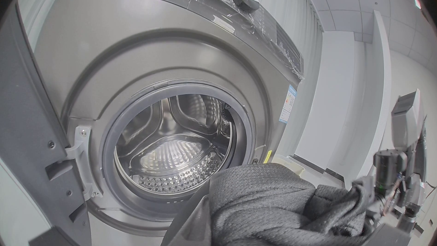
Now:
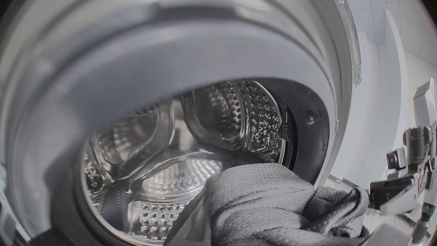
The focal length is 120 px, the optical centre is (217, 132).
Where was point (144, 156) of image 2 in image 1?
[140, 139]
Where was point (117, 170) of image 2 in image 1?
[122, 150]
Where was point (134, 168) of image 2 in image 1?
[133, 147]
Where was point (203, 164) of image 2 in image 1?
[186, 145]
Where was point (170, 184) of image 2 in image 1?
[161, 160]
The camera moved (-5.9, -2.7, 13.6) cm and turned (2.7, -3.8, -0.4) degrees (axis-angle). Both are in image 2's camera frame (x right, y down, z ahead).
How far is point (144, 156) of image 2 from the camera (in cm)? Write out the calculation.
Match in image 1: (140, 139)
Lens distortion: too large to triangulate
Depth: about 30.8 cm
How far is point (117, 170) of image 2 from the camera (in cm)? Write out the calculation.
Match in image 1: (122, 150)
Lens distortion: too large to triangulate
Depth: about 28.0 cm
